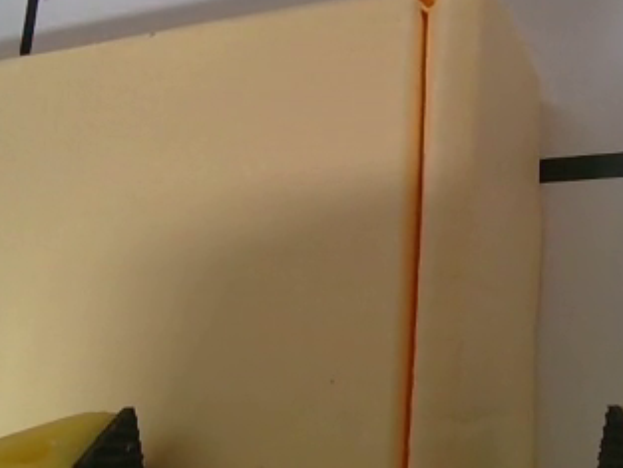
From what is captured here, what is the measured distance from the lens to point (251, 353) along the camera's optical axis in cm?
9.8

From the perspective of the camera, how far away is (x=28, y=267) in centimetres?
12.0

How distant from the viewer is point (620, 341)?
115mm

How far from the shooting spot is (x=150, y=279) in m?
0.108

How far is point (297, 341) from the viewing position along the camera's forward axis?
9.5 cm

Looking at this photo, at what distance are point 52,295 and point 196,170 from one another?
2.9 centimetres

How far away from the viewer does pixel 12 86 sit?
5.11 inches

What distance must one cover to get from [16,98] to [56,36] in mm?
66

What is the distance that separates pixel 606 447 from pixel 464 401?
1.9cm

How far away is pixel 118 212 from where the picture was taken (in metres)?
0.113

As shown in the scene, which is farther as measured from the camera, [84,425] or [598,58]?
[598,58]

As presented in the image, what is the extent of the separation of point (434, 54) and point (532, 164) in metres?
0.033

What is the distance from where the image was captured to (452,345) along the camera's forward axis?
8.9 cm

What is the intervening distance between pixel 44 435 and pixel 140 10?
0.115 meters

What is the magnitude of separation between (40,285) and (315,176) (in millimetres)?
47

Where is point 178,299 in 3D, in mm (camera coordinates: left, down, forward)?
(17, 8, 105)

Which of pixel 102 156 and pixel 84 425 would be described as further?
pixel 102 156

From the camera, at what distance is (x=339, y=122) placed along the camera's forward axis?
99 millimetres

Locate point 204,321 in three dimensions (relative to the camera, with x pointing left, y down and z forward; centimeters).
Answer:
(1.4, 1.1, 10.2)

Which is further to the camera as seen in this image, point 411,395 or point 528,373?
point 528,373

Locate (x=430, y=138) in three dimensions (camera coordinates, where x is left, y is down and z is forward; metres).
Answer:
(-0.015, -0.012, 0.094)
